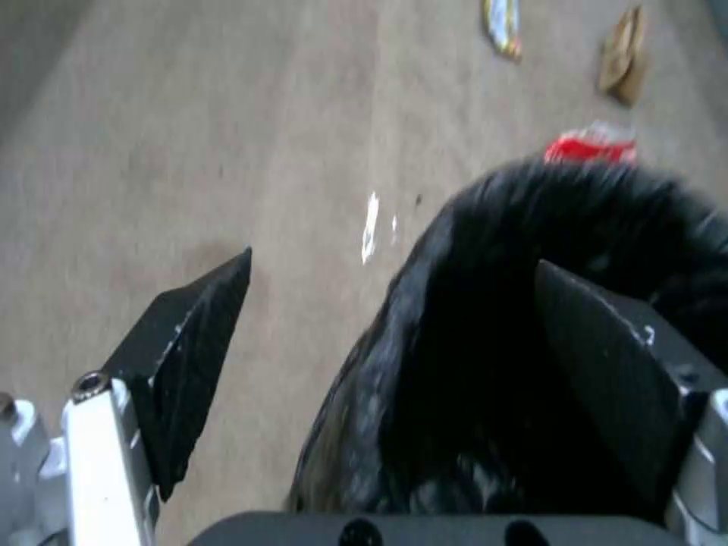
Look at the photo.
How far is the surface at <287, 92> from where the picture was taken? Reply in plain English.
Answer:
Looks like 58 centimeters.
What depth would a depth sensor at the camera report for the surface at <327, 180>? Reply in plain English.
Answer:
The surface at <327, 180> sits about 53 centimeters away.
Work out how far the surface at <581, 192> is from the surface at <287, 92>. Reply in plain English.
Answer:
Just about 48 centimeters.
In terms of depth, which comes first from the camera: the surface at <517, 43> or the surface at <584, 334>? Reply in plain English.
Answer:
The surface at <584, 334> is nearer the lens.
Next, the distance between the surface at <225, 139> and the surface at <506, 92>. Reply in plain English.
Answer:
That's roughly 48 centimeters.
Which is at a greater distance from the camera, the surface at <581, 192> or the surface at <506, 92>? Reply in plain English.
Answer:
The surface at <506, 92>, it's more distant.
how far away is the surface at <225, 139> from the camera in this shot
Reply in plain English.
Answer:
Close to 52 centimeters.
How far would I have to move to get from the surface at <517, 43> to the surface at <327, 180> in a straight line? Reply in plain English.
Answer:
46 centimeters or so.
